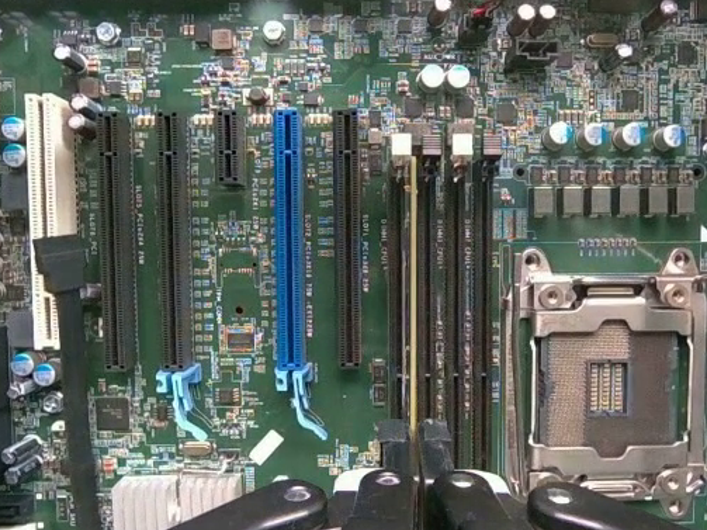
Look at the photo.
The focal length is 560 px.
What's the camera depth reading for the motherboard @ (236, 218)?
=> I'd estimate 202 mm.
Let me check the distance from the motherboard @ (236, 218) to the open socket @ (610, 381).
=> roughly 150 mm
Give me the range from the camera to the spot at (314, 238).
=> It's roughly 202 mm from the lens.
how far away is the open socket @ (610, 381) from the camera in this shot
=> Maybe 201 mm.
How far are the spot at (513, 211) and the spot at (314, 238) from each other?
=> They're about 74 mm apart.
How far away from the viewer does the spot at (513, 211) sit?
=> The spot at (513, 211) sits about 201 mm away.
